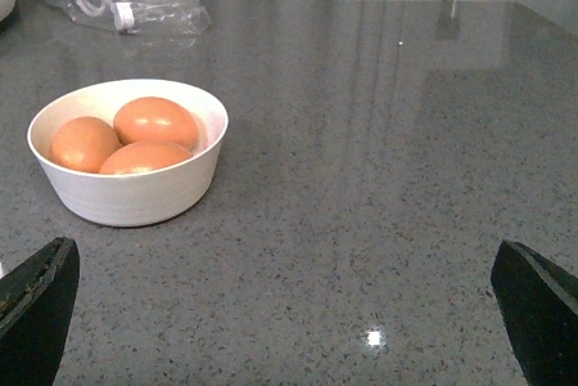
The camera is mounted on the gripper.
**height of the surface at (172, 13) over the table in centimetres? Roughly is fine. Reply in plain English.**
Relative to the table, the height of the surface at (172, 13) is 2cm.

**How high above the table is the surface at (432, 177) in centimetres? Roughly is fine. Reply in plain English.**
Relative to the table, the height of the surface at (432, 177) is 0cm.

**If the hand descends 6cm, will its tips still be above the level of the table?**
yes

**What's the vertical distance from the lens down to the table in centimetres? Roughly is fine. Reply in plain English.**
The lens's height over the table is 19cm.

